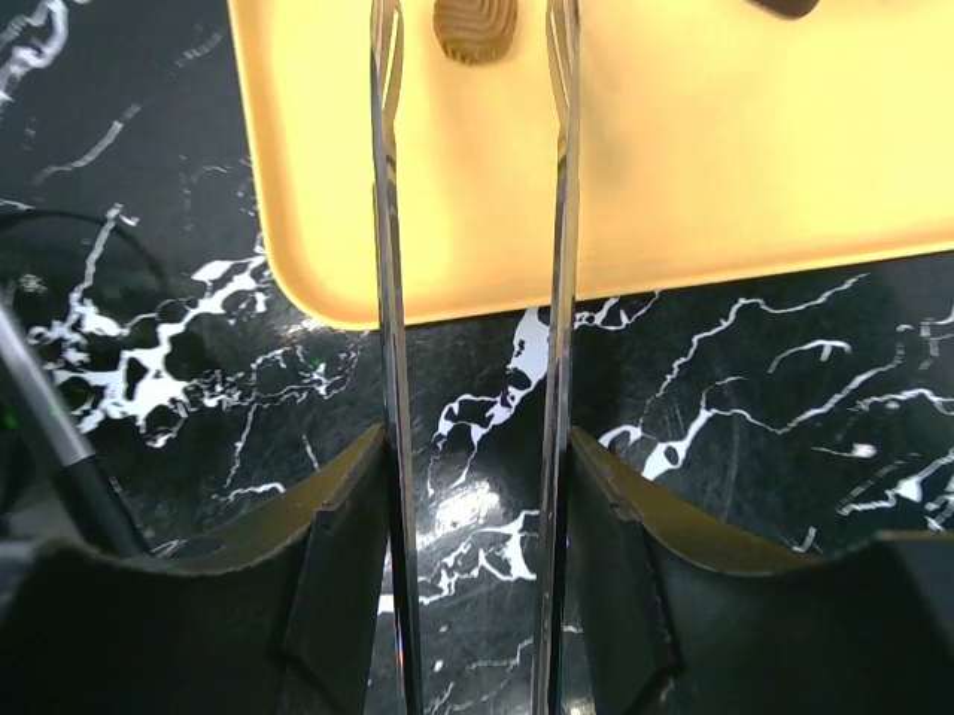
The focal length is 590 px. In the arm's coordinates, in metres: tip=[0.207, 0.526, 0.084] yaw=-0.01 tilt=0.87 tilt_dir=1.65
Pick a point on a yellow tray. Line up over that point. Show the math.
Yellow tray: at (756, 145)
Where the gripper would land: (499, 414)
Offset right in the picture: about 0.090 m
Offset up in the picture: about 0.093 m
Picture right, in the arm's axes = (cos(yaw), sin(yaw)) = (cos(-0.01), sin(-0.01)) = (1.000, -0.010)
Picture up, in the arm's axes = (-sin(yaw), cos(yaw)) = (0.010, 1.000)
Move = offset right * picture right + offset up * picture up = 0.090 * (1.000, -0.010) + 0.093 * (0.010, 1.000) = (0.091, 0.092) m
Target = tip + move = (0.207, 0.526) + (0.091, 0.092) = (0.298, 0.618) m
Distance to move = sqrt(0.091^2 + 0.092^2) = 0.129 m
Lined up to begin with (within 0.02 m)? 0.129 >= 0.02, so no
